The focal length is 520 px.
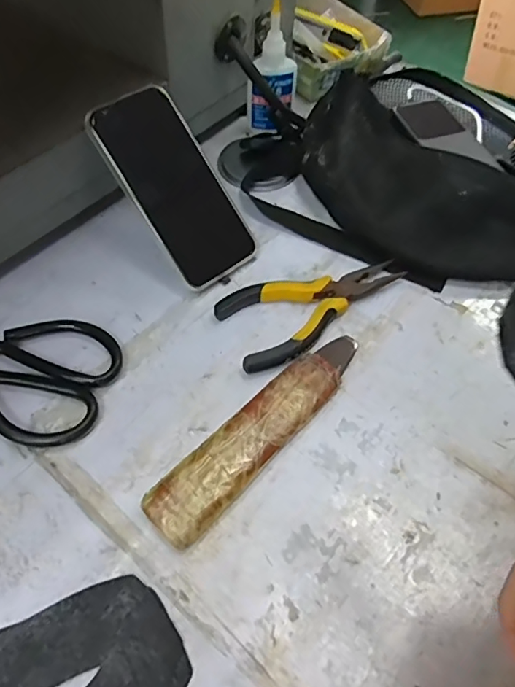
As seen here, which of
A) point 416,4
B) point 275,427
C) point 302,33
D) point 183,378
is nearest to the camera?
point 275,427

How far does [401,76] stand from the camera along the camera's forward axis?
552mm

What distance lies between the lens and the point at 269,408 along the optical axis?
1.176 ft

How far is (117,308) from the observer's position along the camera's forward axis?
0.416 metres

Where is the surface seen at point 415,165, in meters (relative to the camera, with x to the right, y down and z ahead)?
(0.140, -0.160, 0.463)

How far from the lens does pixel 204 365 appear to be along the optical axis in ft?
1.293

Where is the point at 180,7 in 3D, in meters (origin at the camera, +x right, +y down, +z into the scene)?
(-0.061, -0.268, 0.399)

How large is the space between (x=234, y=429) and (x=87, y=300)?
172 mm

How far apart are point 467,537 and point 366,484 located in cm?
6.7

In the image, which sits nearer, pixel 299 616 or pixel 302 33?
pixel 299 616

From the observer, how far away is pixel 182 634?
0.299 m

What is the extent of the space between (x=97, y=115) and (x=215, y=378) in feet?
0.747

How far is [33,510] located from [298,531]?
16.9cm

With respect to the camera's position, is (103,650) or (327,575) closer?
(103,650)

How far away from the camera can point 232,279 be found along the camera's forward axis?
438mm

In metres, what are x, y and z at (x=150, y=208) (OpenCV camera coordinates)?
(-0.086, -0.108, 0.407)

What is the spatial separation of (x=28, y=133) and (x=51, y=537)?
309 mm

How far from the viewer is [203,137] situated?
1.714 ft

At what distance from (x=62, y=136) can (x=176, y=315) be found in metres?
0.167

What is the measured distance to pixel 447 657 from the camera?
0.300 m

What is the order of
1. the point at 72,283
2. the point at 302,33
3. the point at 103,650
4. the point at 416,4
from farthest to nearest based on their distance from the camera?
the point at 416,4 > the point at 302,33 > the point at 72,283 > the point at 103,650

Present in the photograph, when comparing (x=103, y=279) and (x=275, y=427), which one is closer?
(x=275, y=427)

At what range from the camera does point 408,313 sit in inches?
16.76
